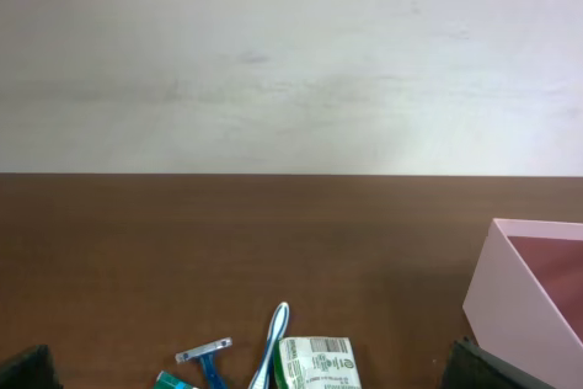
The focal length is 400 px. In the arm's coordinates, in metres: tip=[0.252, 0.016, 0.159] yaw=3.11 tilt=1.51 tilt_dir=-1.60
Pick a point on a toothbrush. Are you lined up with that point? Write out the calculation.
Toothbrush: pixel (258, 385)
Spot straight below the gripper: below the picture
Gap right in the picture ≈ 0.001 m
Gap up in the picture ≈ 0.121 m
Picture right, in the arm's axes = (cos(yaw), sin(yaw)) = (cos(3.11), sin(3.11)) = (-1.000, 0.032)
Picture up, in the arm's axes = (-sin(yaw), cos(yaw)) = (-0.032, -1.000)
Move = gap right · picture right + gap up · picture up = 0.001 · (-1.000, 0.032) + 0.121 · (-0.032, -1.000) = (-0.005, -0.121) m
New position = tip + move = (0.252, 0.016) + (-0.005, -0.121) = (0.247, -0.105) m
Length of the move = √((-0.005)² + (-0.121)²) = 0.121 m
Lined up (within 0.02 m)? 0.121 ≥ 0.02, so no
